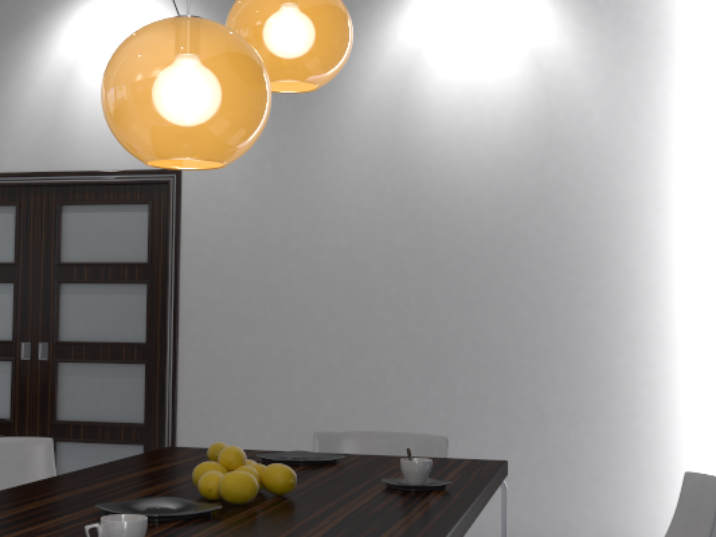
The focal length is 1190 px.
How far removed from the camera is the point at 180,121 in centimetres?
234

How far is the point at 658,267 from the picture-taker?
604 cm

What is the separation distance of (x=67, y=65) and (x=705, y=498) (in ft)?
15.5

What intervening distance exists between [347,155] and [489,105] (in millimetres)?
795

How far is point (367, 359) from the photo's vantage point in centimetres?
632

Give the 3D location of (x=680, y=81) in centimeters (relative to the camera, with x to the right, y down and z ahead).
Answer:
(162, -94, 607)

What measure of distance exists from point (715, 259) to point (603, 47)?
3.97 feet

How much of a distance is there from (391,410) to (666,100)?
212 centimetres

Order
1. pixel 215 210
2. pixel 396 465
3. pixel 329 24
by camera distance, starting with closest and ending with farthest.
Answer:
1. pixel 329 24
2. pixel 396 465
3. pixel 215 210

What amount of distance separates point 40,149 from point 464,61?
2461 mm

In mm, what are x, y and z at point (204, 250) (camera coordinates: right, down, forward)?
(-846, -100, 6539)

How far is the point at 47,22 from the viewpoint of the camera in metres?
6.80

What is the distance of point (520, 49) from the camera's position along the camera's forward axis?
6.24 m

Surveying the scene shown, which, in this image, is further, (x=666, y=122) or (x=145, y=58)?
(x=666, y=122)

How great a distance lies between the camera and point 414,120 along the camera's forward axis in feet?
20.8

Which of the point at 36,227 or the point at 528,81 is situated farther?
the point at 36,227

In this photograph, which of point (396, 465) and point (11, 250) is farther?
point (11, 250)

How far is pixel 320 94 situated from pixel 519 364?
1.79 meters

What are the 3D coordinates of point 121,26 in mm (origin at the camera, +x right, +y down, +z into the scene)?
(-1344, -1379, 6709)

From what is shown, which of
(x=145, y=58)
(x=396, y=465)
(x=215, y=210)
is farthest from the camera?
(x=215, y=210)

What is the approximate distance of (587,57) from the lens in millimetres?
6171

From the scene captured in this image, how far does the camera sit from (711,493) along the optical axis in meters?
3.21

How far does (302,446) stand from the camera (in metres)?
6.37
